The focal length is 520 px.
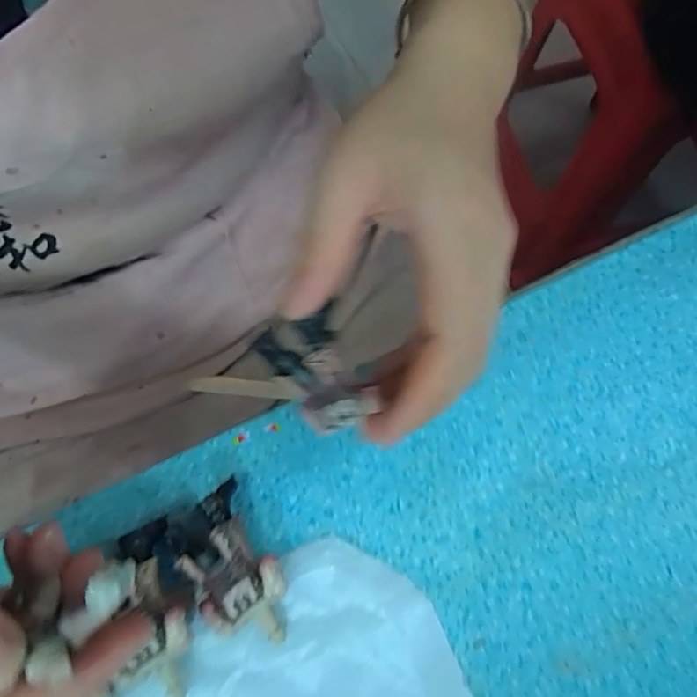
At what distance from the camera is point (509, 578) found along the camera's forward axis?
0.207 m

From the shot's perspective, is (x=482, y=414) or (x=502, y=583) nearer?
(x=502, y=583)

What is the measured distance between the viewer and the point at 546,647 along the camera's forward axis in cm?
20.0

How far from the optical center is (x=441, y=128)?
18.0cm

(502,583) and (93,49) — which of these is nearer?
(93,49)

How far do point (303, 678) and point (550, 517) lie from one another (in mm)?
116

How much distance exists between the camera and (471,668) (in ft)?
0.651

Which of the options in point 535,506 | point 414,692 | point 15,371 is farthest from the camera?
point 15,371

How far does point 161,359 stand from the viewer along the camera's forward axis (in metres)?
0.334

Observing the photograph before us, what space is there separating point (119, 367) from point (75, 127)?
0.170 m

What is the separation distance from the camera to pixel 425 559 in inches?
8.27

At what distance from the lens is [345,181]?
0.180 m

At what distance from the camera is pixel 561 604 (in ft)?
0.672

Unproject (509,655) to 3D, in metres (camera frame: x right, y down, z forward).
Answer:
(0.062, 0.118, 0.200)

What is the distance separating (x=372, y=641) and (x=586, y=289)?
0.597ft

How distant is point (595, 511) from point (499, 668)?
7.2cm

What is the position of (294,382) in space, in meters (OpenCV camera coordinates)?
(-0.020, 0.013, 0.192)

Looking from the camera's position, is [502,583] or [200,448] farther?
[200,448]

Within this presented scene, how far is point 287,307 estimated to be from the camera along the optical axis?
0.182 metres

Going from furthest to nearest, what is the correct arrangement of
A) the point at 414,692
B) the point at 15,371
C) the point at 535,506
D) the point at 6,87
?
the point at 15,371 → the point at 535,506 → the point at 414,692 → the point at 6,87

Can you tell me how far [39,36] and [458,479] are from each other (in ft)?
0.725

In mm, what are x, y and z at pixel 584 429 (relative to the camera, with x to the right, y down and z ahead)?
(103, 35, 227)
